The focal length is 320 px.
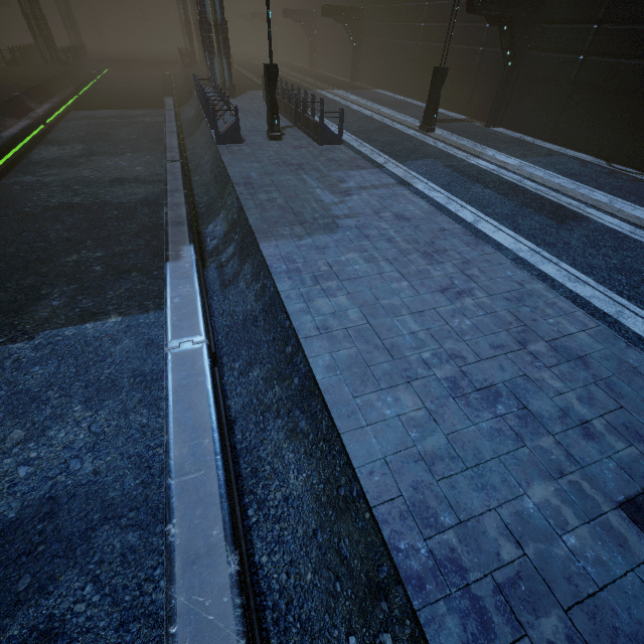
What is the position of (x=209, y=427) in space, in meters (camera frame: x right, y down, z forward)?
(-1.47, 1.38, 4.21)

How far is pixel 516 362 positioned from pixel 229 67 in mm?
23732

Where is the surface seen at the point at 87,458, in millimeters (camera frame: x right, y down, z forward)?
(-3341, 1939, 4578)

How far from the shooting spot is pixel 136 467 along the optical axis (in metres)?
4.51

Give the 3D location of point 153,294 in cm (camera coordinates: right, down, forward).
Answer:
(-386, -63, 738)

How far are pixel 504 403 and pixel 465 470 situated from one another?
1.20m

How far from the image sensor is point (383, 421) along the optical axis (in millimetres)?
3967

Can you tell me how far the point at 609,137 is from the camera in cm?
1284

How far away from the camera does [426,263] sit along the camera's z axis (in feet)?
22.1

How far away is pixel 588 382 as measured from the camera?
4527 millimetres

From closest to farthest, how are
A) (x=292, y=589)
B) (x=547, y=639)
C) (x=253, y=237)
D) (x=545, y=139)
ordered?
(x=547, y=639) → (x=292, y=589) → (x=253, y=237) → (x=545, y=139)

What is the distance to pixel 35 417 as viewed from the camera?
16.5 feet

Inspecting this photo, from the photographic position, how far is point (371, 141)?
1398 centimetres

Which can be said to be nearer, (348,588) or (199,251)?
(348,588)

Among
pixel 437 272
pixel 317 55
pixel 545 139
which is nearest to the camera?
pixel 437 272

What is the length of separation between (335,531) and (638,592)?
2721 millimetres

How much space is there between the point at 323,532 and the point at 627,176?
51.0 ft

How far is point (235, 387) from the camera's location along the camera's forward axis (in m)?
5.45

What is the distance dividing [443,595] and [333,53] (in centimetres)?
4268

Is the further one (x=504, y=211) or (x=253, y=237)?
(x=504, y=211)

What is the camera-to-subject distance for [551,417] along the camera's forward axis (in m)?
4.09

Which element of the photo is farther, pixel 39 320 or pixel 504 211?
pixel 504 211

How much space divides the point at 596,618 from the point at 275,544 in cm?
305
